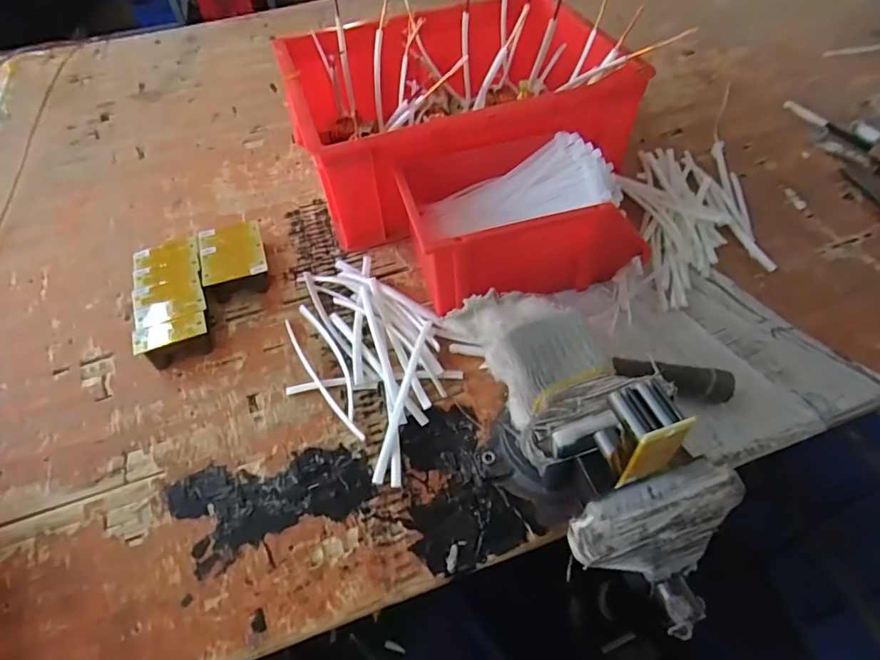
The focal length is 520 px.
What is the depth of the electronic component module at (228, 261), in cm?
62.2
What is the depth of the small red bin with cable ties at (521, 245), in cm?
58.7
